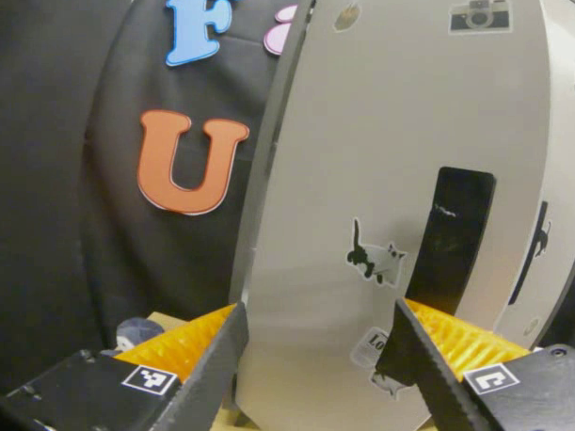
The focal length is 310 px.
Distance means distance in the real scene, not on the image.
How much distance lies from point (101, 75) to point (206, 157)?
0.483 m

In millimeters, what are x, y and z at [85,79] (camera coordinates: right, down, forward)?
(-594, -396, 626)

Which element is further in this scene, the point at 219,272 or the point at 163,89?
the point at 219,272

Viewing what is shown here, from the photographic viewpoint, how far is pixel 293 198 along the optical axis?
290 mm

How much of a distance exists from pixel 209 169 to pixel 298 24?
0.640 m

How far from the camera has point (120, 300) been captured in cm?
93.6

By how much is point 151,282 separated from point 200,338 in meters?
0.951

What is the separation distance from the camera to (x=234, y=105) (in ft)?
2.719

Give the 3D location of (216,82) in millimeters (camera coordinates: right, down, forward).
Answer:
(-224, -441, 802)

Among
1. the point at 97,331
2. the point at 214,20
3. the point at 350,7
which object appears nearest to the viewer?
the point at 350,7

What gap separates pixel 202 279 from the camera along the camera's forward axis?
0.955m

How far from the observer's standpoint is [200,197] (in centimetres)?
89.2

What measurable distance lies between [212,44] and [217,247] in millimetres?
715

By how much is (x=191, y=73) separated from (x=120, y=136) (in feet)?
1.019

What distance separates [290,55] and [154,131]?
66.5cm

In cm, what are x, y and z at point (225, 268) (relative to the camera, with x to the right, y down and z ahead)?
(-20.3, 19.9, 95.4)

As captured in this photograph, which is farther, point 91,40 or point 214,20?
point 214,20

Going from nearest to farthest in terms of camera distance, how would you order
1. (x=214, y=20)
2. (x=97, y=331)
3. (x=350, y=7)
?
1. (x=350, y=7)
2. (x=214, y=20)
3. (x=97, y=331)

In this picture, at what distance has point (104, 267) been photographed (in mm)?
901

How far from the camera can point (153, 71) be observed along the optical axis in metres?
0.766

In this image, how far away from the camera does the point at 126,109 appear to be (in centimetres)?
78.4

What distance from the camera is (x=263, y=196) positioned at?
1.081ft
